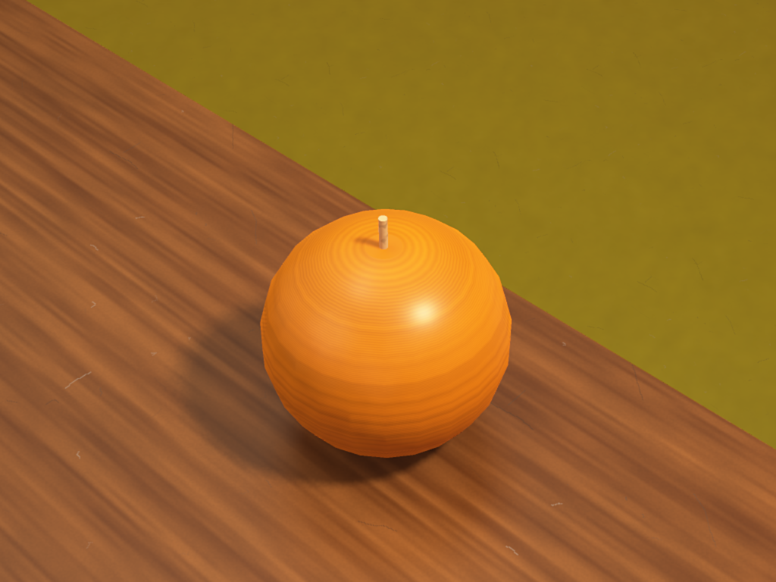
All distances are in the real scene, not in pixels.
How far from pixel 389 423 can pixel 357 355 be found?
2.3 cm

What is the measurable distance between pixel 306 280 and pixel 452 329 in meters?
0.04

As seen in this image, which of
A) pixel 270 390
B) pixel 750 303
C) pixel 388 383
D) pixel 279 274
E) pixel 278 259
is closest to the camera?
pixel 388 383

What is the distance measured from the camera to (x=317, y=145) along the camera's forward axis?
6.099ft

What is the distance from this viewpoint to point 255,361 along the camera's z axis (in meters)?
0.43

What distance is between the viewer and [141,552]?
1.251ft

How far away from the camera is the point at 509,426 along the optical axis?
16.25 inches

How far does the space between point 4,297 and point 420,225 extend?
0.530ft

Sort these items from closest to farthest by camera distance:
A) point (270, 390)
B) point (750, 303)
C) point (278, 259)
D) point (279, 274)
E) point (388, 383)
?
1. point (388, 383)
2. point (279, 274)
3. point (270, 390)
4. point (278, 259)
5. point (750, 303)

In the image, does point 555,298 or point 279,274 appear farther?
point 555,298

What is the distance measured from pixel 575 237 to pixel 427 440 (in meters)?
1.35

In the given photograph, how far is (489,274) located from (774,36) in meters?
1.78

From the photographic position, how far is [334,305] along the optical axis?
364 mm

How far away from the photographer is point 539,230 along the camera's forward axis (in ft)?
5.64

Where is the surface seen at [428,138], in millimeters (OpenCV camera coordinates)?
(56, -212, 1865)

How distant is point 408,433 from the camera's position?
0.37 meters

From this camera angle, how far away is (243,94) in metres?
1.95

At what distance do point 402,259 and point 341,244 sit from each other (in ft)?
0.06

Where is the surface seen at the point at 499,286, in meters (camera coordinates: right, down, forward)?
(0.032, -0.001, 0.387)

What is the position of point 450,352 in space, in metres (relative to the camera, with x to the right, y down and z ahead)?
(0.017, 0.017, 0.364)

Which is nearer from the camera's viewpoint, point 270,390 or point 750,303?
point 270,390

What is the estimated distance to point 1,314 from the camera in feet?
1.49

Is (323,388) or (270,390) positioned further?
(270,390)
